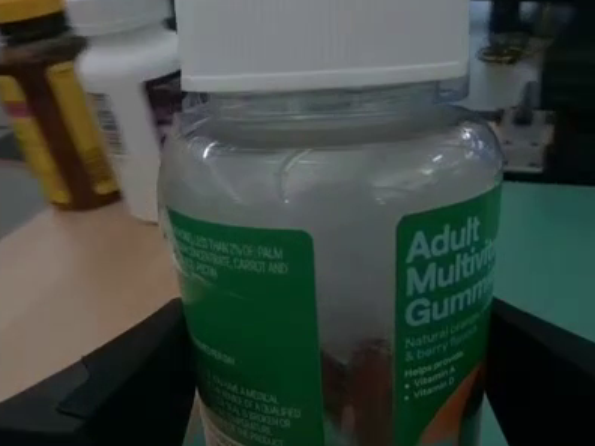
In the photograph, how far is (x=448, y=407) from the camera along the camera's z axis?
0.268 ft

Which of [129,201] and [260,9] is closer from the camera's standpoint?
[260,9]

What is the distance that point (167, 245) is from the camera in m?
0.28

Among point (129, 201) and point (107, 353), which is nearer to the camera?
point (107, 353)

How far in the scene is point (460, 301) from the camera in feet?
0.25

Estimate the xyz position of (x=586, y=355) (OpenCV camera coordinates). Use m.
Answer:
(0.045, 0.020, 0.074)

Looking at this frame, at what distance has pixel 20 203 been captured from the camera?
2.43 m

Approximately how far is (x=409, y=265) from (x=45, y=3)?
11.47 inches

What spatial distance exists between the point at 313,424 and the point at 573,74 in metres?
0.51

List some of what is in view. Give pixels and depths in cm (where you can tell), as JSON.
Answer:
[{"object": "clear bottle", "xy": [326, 263]}, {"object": "yellow cap", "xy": [23, 3], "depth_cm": 27.1}, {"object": "white bottle", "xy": [123, 84], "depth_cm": 25.7}]

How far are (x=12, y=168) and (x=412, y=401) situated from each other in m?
3.22

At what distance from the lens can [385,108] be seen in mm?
72

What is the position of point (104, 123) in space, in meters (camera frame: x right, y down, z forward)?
(-0.108, -0.056, 0.273)

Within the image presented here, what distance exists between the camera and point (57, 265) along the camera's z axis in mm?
273

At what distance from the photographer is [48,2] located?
10.93 inches

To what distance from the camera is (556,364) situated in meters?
0.07

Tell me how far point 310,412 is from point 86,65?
0.25 m
